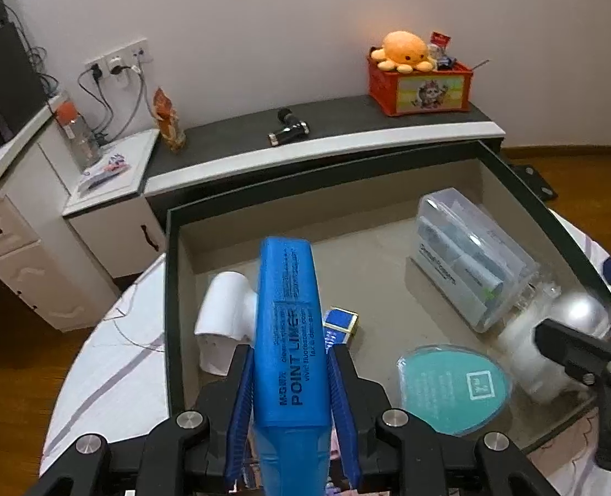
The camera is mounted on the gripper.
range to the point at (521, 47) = 106.5 cm
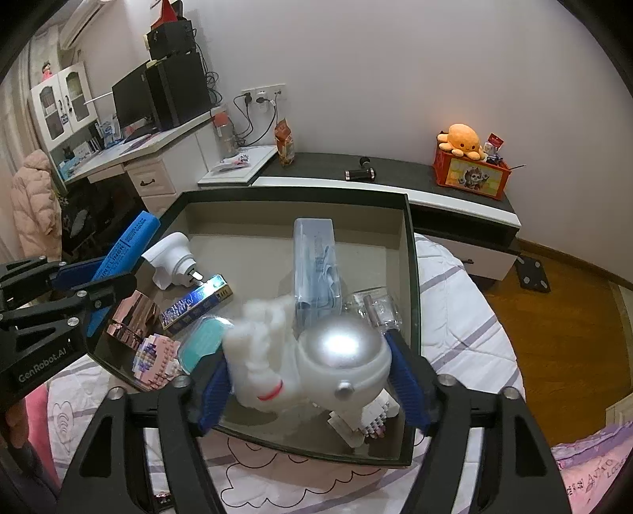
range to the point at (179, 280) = 22.5 cm
